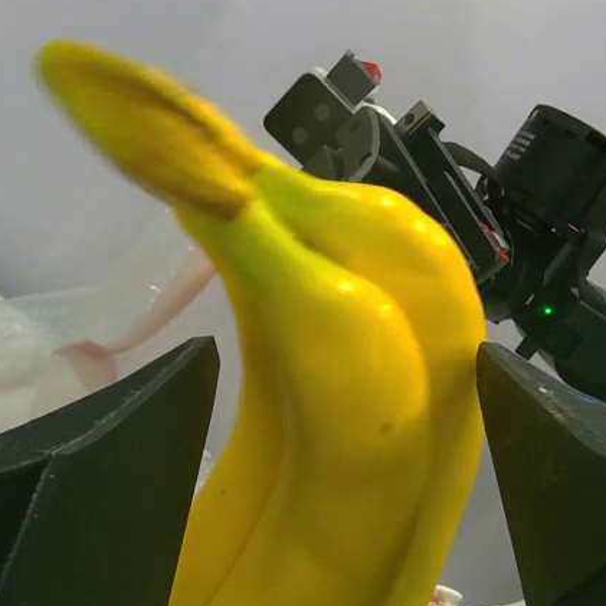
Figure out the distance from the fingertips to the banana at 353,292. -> 2.6 cm in a straight line.
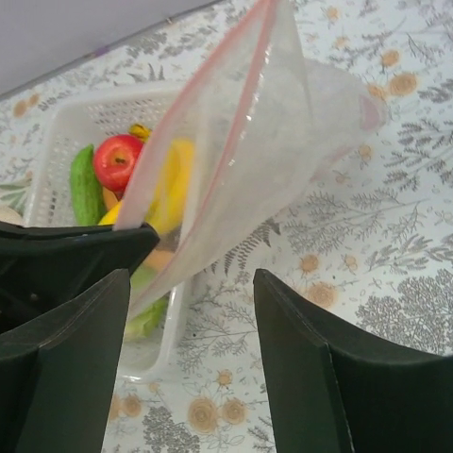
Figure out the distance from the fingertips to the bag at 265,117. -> 9.2 cm in a straight line.
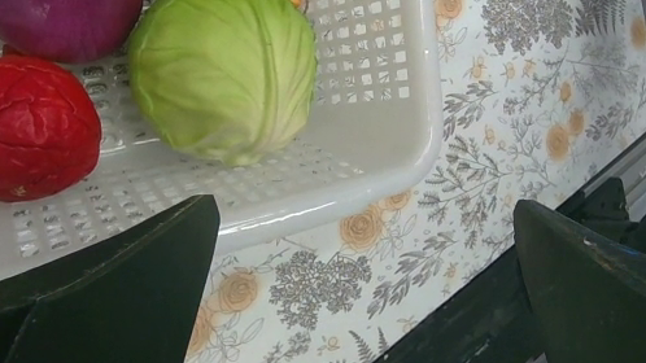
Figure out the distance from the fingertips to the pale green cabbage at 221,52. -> 12.5 cm in a straight line.
